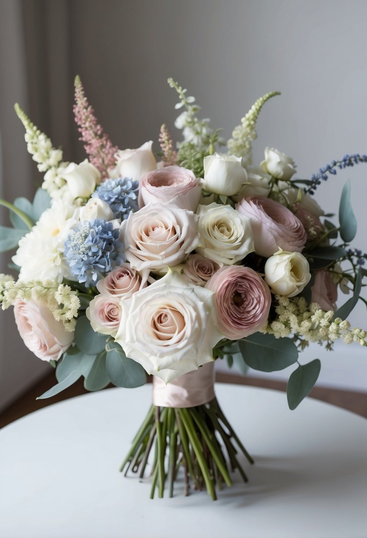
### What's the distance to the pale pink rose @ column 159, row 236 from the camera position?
The depth is 746 millimetres.

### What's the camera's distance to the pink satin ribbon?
Somewhere near 867 millimetres.

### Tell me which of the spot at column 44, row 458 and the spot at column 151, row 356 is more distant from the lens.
It's the spot at column 44, row 458.

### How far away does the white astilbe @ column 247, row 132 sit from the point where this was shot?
903 millimetres from the camera.

